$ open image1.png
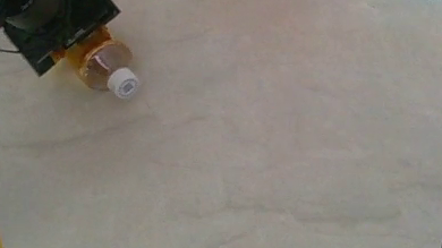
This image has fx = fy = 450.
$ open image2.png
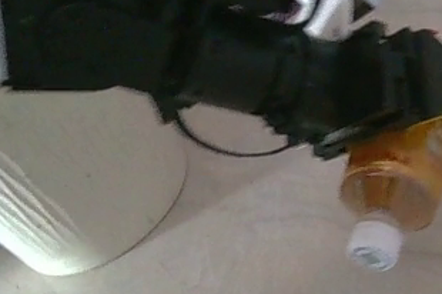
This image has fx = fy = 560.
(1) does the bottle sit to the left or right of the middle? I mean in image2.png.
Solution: right
